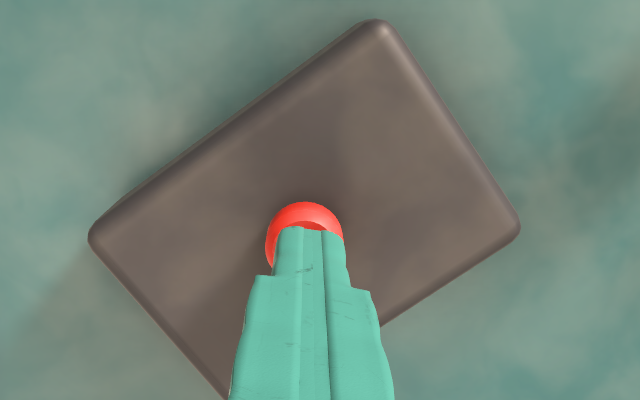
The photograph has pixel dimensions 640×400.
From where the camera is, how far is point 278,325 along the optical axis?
5.28 inches

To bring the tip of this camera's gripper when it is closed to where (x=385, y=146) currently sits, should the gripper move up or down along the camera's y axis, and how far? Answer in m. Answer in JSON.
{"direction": "up", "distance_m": 0.040}

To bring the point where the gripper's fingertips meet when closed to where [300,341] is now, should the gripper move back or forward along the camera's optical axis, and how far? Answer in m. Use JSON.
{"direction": "back", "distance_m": 0.079}

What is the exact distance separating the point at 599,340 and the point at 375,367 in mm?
216

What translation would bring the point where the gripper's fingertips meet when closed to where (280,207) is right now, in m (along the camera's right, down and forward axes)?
(-0.010, -0.018, 0.017)

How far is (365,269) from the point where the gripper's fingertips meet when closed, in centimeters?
3.3

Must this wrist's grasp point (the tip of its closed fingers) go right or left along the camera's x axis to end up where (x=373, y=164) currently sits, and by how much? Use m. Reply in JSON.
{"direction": "right", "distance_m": 0.024}

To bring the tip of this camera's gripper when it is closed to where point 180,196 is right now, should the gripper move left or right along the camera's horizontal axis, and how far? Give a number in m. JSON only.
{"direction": "left", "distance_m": 0.046}

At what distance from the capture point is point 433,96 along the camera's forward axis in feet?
0.710

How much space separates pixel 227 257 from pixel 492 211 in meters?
0.100

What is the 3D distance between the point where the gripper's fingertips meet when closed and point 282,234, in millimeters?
18

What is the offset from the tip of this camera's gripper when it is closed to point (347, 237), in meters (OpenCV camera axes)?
(0.015, -0.007, 0.020)

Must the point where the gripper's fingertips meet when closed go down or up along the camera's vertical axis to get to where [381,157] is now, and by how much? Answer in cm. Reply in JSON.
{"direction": "up", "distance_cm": 3.6}

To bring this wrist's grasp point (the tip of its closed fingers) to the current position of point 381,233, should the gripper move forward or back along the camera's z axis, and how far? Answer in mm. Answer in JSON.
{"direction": "forward", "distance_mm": 20}

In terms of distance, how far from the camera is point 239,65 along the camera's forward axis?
259mm

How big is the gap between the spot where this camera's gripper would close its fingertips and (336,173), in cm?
3.5

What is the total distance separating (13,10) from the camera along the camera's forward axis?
0.251 m

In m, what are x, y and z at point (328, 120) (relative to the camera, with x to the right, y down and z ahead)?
(0.003, -0.028, 0.216)

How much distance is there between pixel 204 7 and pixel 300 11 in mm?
40

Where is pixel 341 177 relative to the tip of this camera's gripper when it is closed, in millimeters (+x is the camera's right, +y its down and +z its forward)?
(12, -29, 14)
